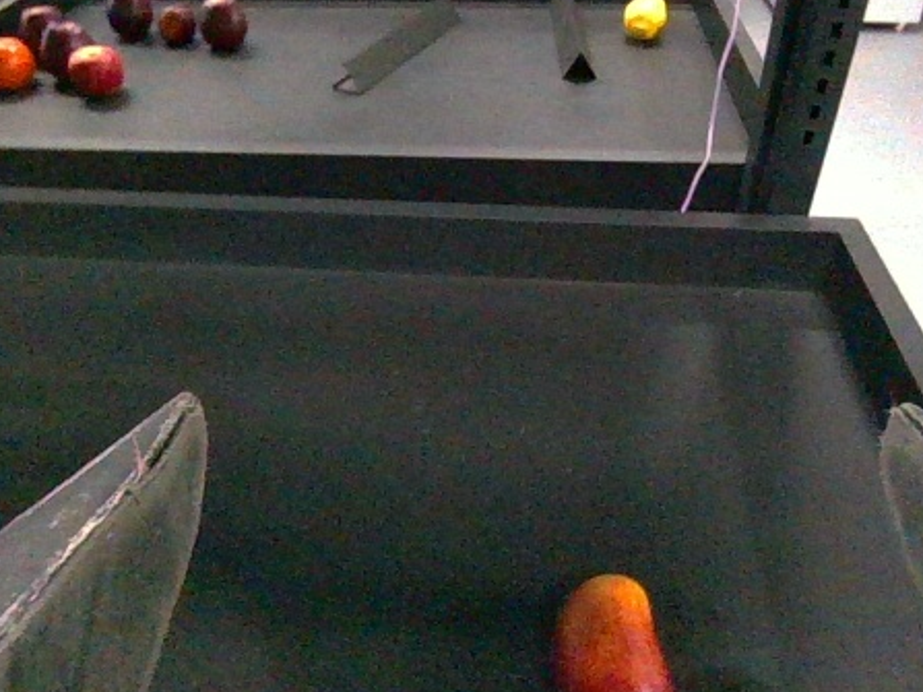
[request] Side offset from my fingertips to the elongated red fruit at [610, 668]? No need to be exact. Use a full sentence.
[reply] The horizontal offset in the image from the tool tip to the elongated red fruit at [610, 668] is 0.06 meters right.
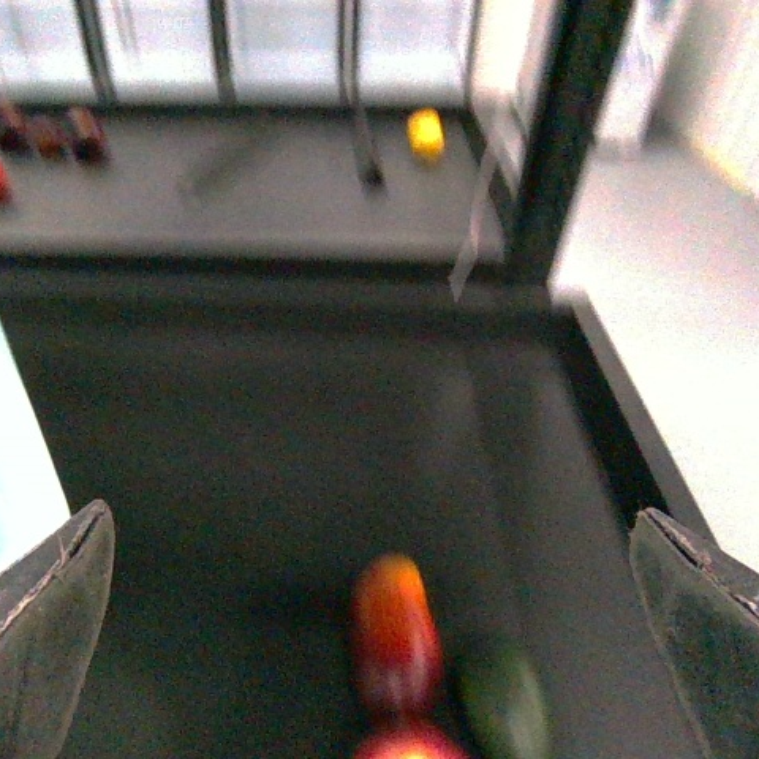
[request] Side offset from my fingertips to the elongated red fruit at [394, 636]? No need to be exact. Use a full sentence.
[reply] The horizontal offset in the image from the tool tip to the elongated red fruit at [394, 636] is 0.03 meters right.
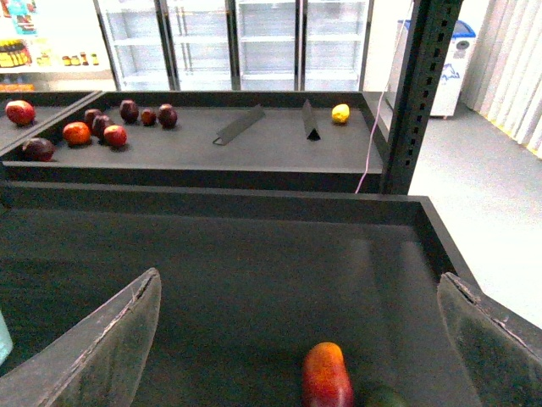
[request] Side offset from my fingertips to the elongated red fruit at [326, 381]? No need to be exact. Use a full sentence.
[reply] The horizontal offset in the image from the tool tip to the elongated red fruit at [326, 381] is 0.06 meters right.
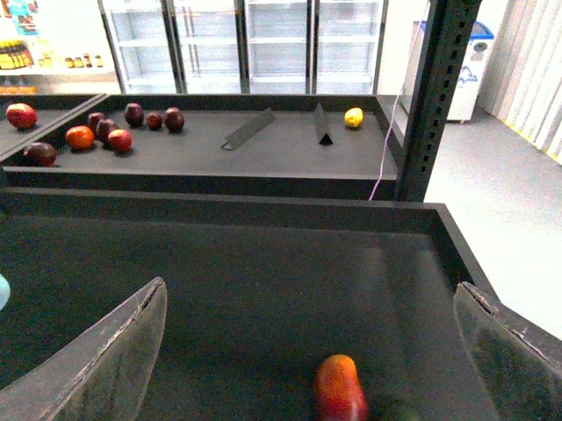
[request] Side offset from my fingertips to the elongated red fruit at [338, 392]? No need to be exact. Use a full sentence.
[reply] The horizontal offset in the image from the tool tip to the elongated red fruit at [338, 392] is 0.06 meters right.
